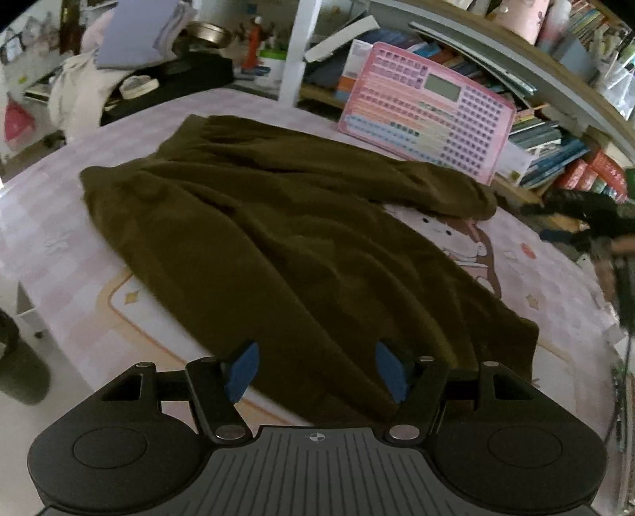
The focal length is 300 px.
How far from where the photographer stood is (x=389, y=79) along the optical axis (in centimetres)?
46.3

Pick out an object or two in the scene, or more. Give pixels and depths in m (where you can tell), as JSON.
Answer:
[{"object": "black bag", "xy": [167, 83], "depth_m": 0.463}, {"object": "pink checked bed cover", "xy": [60, 238]}, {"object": "pink toy keyboard board", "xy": [429, 111], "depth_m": 0.468}, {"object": "dark olive-brown garment", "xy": [278, 246], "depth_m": 0.246}]

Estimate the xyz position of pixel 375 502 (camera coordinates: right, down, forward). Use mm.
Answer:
(10, 39, 39)

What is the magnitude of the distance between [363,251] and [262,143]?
19.0 centimetres

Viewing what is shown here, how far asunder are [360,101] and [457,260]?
0.356 meters

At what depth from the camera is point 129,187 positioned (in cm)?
24.4

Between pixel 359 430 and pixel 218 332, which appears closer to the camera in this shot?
pixel 359 430

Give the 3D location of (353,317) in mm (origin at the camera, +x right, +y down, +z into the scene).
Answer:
(28, 35, 233)

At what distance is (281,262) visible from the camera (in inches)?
9.58

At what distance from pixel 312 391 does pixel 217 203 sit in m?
0.186

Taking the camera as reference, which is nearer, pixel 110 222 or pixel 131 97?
pixel 110 222

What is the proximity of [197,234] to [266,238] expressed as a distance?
5.9 cm

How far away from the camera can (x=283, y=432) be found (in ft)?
0.198

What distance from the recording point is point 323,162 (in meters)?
0.341

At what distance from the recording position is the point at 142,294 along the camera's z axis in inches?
8.35

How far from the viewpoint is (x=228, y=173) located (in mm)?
288

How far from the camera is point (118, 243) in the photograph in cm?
21.3

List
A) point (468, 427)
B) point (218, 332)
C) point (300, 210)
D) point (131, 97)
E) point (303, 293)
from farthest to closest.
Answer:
1. point (131, 97)
2. point (300, 210)
3. point (303, 293)
4. point (218, 332)
5. point (468, 427)
